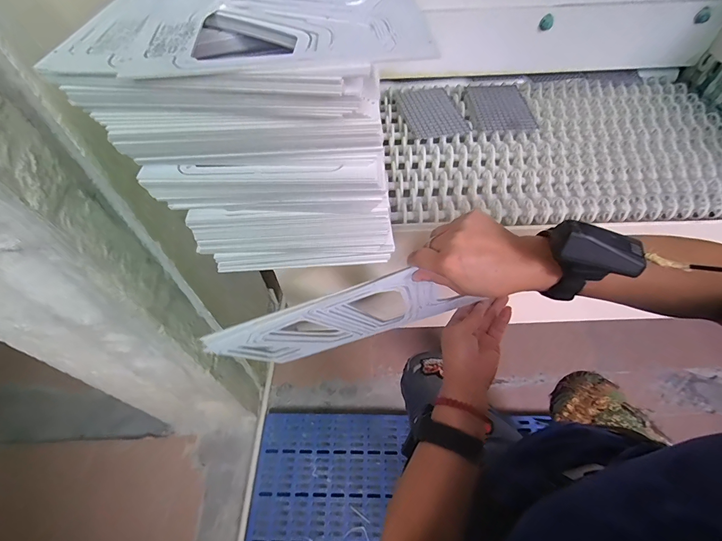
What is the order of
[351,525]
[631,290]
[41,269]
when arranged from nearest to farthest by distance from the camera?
[631,290]
[41,269]
[351,525]

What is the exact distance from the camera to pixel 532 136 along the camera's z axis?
66.3 centimetres

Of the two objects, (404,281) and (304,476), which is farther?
(304,476)

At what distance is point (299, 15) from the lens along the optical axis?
0.231 m

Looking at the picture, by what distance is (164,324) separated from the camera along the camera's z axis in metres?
0.725

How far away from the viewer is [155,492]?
1.227 meters

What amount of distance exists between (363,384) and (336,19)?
1280 millimetres

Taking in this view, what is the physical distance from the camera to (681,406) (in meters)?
1.267

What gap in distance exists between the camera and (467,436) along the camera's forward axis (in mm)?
402

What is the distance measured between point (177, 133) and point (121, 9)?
91mm

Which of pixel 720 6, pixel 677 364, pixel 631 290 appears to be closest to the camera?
pixel 631 290

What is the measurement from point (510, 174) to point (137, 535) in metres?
1.460

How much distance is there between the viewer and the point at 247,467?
119.8 centimetres

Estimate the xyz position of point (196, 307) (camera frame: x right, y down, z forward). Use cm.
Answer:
(-38.4, 8.8, 85.8)

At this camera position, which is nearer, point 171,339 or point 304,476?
point 171,339

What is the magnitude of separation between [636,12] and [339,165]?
0.779 meters

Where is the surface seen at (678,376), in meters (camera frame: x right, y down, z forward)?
(1.183, 0.395, 1.334)

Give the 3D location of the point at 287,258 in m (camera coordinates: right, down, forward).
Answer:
(-0.070, -0.012, 0.347)

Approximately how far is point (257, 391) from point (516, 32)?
50.88 inches

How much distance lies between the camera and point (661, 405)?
127.6 cm

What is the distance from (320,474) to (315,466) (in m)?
0.029

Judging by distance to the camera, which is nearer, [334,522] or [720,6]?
[720,6]

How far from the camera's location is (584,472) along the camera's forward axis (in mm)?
353
